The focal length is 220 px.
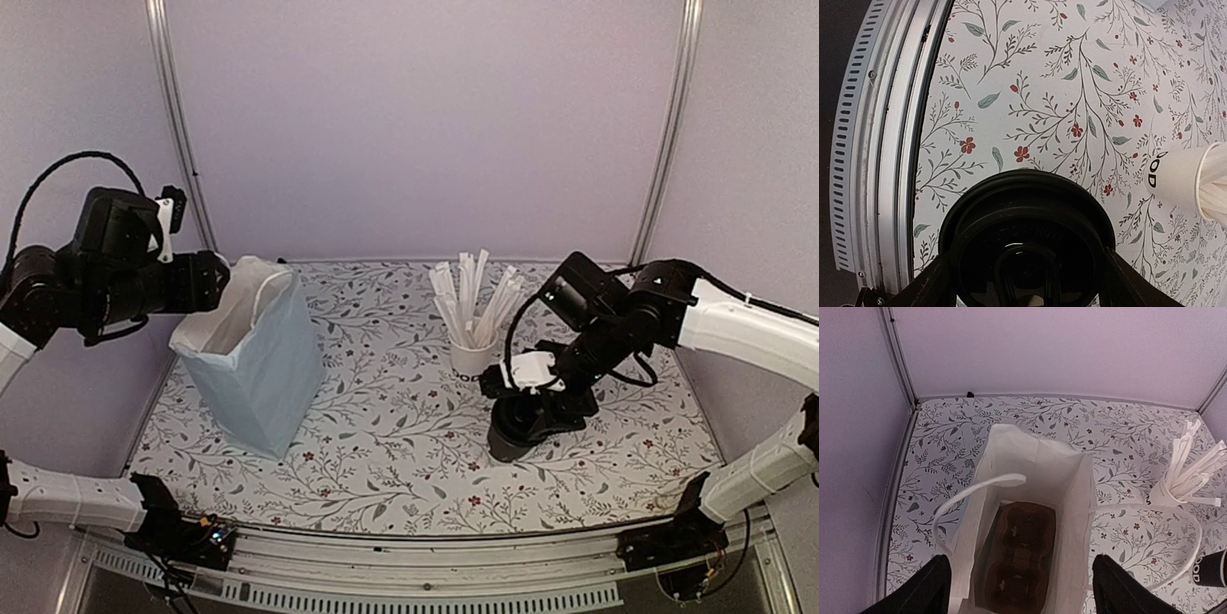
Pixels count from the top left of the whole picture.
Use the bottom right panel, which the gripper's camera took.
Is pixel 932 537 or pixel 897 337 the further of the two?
pixel 897 337

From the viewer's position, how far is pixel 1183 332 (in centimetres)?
47.4

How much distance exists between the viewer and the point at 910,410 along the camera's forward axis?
2.042 feet

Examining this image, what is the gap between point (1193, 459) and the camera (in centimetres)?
57.6

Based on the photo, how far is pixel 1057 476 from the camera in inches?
10.92

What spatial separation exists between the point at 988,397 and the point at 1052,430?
228 mm

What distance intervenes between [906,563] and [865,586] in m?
0.130

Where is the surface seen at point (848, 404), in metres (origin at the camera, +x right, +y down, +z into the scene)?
(-0.353, -0.108, 0.337)

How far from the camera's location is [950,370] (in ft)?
1.929

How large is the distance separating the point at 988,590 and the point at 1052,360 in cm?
59.8

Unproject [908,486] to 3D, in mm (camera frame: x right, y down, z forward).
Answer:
(-268, 68, 468)

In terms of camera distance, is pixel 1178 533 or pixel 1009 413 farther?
pixel 1009 413

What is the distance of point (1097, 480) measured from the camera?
1.679 feet

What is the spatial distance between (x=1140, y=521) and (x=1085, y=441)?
25.8 cm

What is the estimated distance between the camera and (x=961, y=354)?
1.795ft

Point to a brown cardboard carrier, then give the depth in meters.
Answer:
(1018,553), 0.370 meters

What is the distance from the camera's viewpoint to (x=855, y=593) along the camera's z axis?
0.297 m

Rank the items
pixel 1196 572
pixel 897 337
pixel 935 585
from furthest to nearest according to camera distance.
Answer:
pixel 897 337
pixel 1196 572
pixel 935 585
